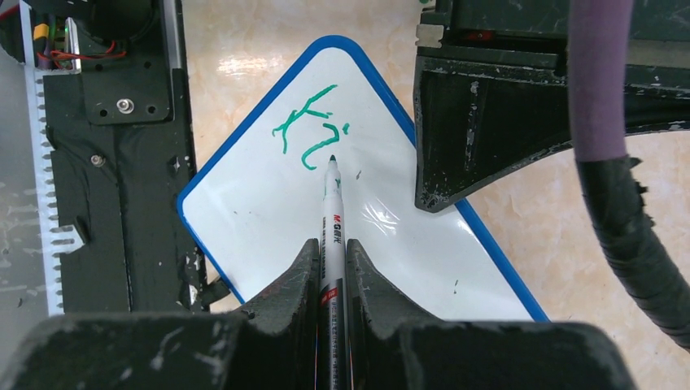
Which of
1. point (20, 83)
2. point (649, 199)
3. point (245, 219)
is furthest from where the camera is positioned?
point (649, 199)

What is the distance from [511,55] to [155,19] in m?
0.319

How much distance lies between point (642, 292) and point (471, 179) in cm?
9.9

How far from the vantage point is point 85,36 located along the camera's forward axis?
0.986 feet

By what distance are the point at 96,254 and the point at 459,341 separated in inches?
14.10

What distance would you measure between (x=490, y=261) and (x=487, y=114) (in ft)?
0.281

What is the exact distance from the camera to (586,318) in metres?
0.369

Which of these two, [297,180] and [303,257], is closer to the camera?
[303,257]

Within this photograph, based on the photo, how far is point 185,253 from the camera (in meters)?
0.319

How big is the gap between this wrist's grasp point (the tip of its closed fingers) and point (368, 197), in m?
0.066

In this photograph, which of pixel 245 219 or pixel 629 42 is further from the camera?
pixel 245 219

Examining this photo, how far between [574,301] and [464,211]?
27.8cm

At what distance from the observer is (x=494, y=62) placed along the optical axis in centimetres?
12.0

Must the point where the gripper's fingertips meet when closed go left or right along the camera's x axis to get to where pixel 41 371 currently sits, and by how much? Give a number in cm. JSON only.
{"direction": "left", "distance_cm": 2.3}

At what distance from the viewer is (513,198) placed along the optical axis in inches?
14.17

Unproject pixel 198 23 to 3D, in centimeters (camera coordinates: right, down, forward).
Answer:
(-13.6, -16.2, 32.5)

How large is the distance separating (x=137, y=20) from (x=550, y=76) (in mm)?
321

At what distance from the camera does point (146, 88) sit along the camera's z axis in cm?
30.9

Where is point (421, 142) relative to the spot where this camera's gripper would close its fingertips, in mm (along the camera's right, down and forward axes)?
(40, -46, 15)

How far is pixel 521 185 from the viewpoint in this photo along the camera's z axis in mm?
361

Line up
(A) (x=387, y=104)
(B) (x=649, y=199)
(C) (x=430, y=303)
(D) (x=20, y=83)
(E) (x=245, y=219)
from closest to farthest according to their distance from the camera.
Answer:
(A) (x=387, y=104)
(C) (x=430, y=303)
(E) (x=245, y=219)
(D) (x=20, y=83)
(B) (x=649, y=199)

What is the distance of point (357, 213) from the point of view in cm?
21.8

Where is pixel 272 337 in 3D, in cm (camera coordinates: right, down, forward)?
(-0.9, 1.7, 4.2)

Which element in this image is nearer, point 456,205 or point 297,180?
point 456,205

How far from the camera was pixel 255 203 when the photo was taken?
0.255 m

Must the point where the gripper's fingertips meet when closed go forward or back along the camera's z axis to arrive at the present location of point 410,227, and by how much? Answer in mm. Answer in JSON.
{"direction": "forward", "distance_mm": 54}

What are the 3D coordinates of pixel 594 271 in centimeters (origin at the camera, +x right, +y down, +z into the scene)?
(26.6, 8.0, 37.1)
